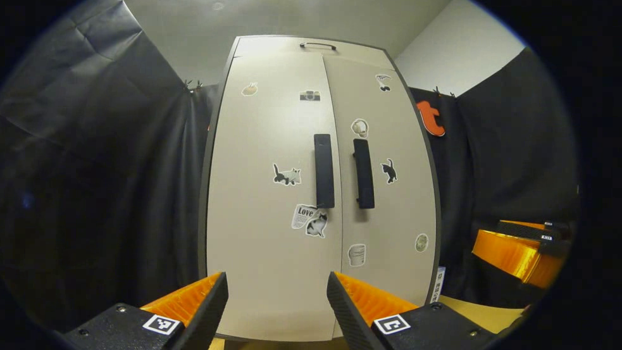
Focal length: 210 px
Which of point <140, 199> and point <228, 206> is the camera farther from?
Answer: point <140, 199>
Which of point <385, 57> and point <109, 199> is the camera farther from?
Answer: point <385, 57>
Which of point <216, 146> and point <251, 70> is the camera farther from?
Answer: point <251, 70>
